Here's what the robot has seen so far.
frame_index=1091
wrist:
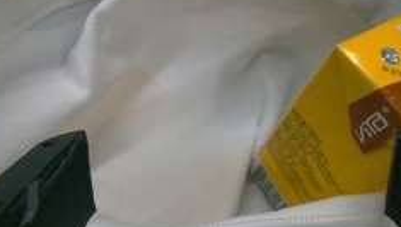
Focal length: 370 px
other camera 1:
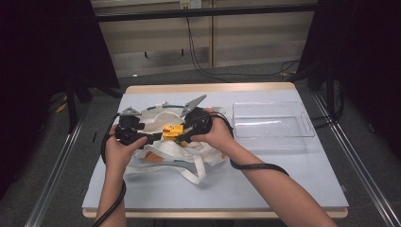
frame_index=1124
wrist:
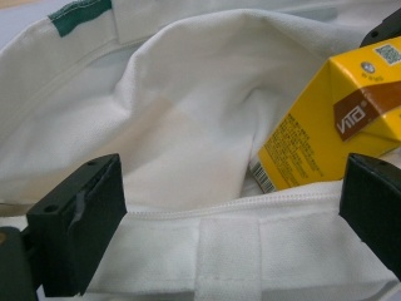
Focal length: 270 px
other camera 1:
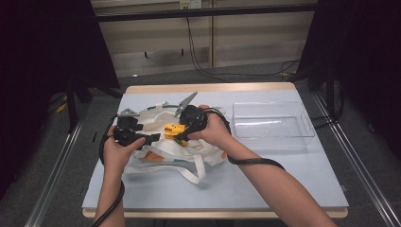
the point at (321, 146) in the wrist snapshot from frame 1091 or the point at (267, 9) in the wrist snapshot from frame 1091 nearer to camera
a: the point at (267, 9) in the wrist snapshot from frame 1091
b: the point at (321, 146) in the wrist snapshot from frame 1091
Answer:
b
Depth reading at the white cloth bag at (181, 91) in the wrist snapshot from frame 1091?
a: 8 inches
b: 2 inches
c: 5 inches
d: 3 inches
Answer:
a
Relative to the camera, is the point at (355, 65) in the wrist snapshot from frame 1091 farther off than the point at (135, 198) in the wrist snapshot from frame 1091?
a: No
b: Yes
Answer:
a
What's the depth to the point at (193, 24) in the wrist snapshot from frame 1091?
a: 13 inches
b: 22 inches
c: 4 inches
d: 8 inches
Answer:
d
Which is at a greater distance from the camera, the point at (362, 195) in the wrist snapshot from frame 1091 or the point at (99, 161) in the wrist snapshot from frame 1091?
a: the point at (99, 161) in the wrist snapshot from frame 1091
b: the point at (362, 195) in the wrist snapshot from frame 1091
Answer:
a
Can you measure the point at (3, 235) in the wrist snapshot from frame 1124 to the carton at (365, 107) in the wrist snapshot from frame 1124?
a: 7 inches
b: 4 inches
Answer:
b
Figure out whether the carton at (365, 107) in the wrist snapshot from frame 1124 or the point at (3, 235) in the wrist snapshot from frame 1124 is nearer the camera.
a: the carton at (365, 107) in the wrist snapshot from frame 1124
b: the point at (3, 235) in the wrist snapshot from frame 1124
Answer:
b
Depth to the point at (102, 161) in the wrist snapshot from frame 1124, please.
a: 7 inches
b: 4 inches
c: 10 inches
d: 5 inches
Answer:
b
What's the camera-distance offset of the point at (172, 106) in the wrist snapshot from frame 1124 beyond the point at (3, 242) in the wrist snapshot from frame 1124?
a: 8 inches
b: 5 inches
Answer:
b
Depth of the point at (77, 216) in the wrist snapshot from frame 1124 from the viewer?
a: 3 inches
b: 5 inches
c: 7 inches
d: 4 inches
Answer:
a
